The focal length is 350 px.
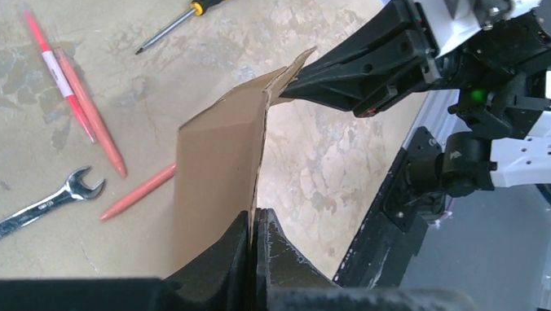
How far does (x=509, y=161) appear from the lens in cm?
45.5

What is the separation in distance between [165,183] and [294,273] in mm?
338

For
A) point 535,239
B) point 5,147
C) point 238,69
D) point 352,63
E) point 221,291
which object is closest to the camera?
point 221,291

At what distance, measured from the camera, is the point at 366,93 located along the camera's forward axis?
0.32m

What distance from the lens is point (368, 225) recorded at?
1.784 feet

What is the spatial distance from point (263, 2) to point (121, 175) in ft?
1.05

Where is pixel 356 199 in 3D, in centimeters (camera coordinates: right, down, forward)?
(12.6, 6.9, 54.4)

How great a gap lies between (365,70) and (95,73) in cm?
28.2

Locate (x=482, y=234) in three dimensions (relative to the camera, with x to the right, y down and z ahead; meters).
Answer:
(0.417, 0.160, 0.698)

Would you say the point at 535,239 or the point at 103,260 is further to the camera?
the point at 535,239

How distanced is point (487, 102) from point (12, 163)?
0.46 meters

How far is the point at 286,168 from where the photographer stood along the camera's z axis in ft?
1.59

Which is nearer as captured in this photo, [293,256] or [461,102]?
[293,256]

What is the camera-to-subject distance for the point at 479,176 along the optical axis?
1.569 feet

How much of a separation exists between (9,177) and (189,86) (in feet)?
0.68

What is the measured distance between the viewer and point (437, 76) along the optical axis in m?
0.27

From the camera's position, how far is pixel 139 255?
368mm

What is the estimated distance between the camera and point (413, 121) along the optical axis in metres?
0.66

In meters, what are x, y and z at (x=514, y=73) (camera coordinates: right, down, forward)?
(0.225, -0.077, 0.324)

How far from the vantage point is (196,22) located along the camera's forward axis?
0.45 metres

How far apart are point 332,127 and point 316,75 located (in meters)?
0.25

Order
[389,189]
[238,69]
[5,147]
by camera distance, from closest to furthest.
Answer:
1. [5,147]
2. [238,69]
3. [389,189]
